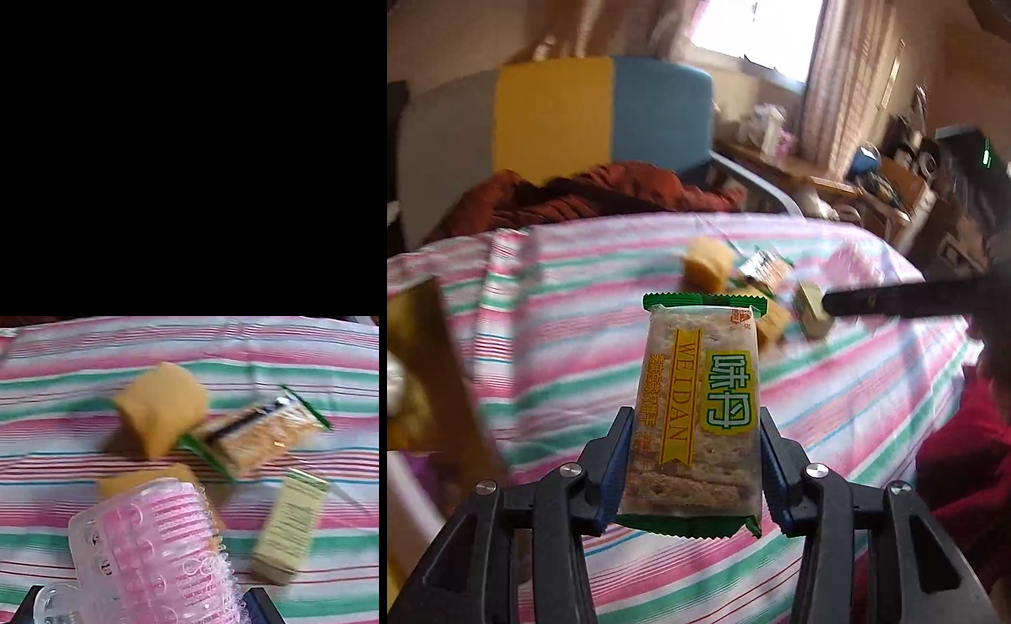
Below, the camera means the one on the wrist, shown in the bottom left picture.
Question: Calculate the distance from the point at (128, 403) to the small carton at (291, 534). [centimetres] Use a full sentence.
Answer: From the point at (128, 403) to the small carton at (291, 534) it is 15.8 cm.

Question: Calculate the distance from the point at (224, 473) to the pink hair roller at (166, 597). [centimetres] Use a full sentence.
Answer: From the point at (224, 473) to the pink hair roller at (166, 597) it is 18.0 cm.

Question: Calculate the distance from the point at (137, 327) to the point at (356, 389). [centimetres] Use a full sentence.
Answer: From the point at (137, 327) to the point at (356, 389) it is 25.4 cm.

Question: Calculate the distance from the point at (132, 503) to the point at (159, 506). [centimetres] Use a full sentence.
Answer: From the point at (132, 503) to the point at (159, 506) it is 0.8 cm.

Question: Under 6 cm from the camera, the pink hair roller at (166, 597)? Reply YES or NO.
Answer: NO.

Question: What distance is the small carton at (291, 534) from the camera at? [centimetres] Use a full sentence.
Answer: Seen from the camera, the small carton at (291, 534) lies at a depth of 21.1 cm.

